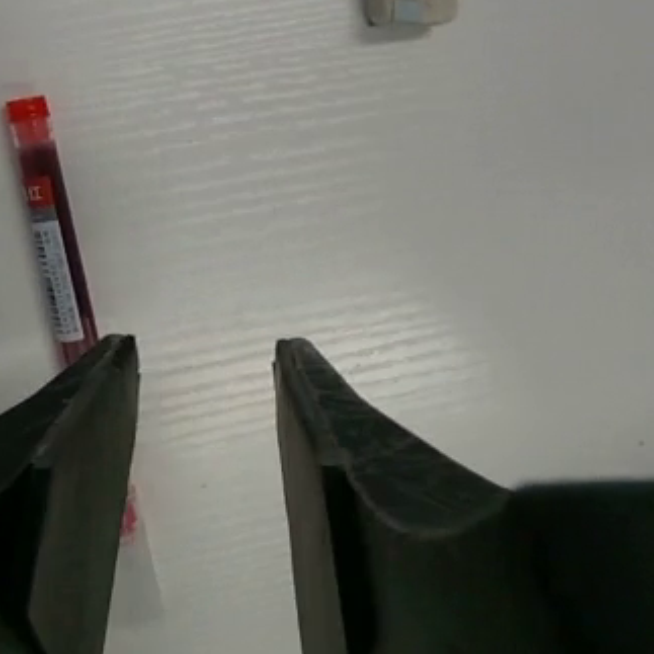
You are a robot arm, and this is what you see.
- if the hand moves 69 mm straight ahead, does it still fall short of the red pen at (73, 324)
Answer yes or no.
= no
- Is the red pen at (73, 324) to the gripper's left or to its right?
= left
